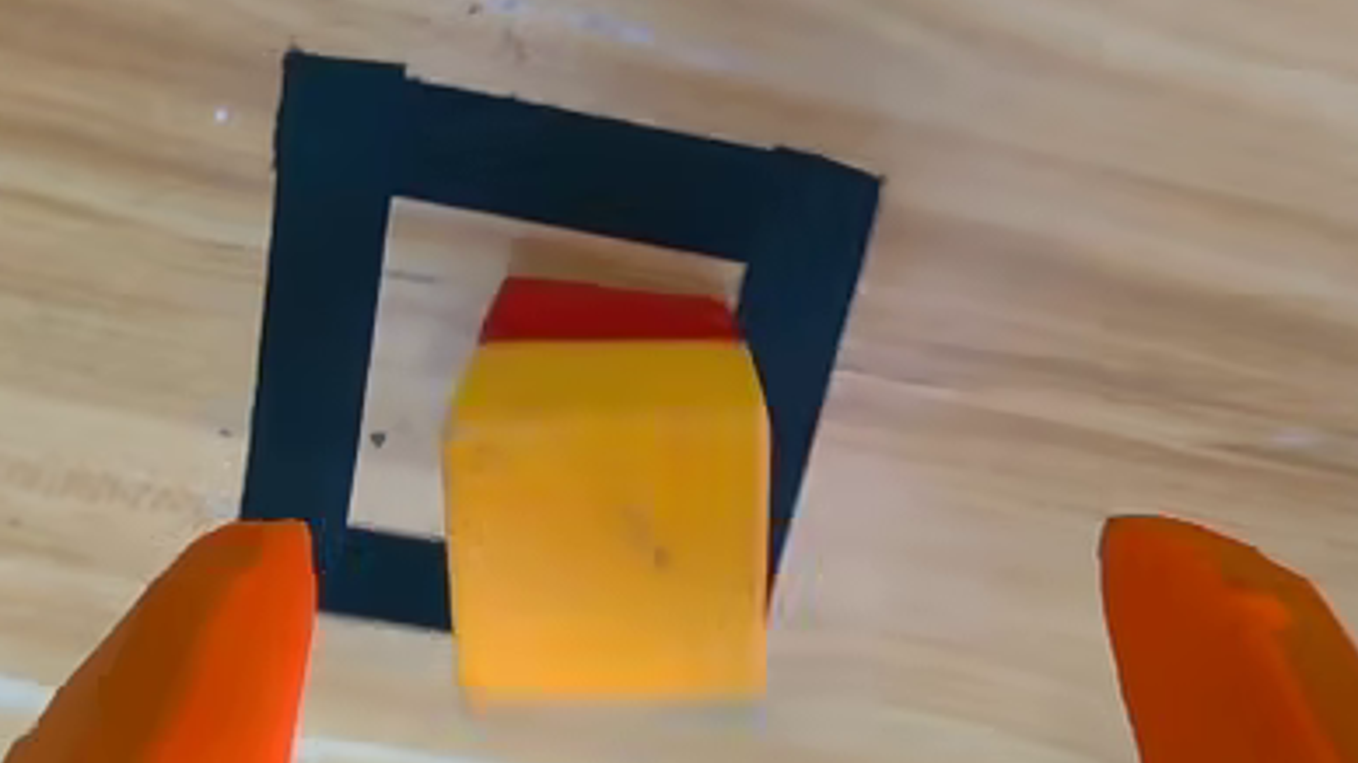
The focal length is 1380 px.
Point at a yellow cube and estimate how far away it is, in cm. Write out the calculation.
Position in the image: (603, 460)
Opposite edges: (449, 519), (768, 519)
Span in the image = 768 - 449 = 319 px
True span: about 4.0 cm
Distance = focal length * true span / span in the image = 1380 * 4.0 / 319 = 17.3 cm
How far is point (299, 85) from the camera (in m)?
0.23
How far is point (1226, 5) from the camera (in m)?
0.22
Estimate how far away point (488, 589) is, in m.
0.18
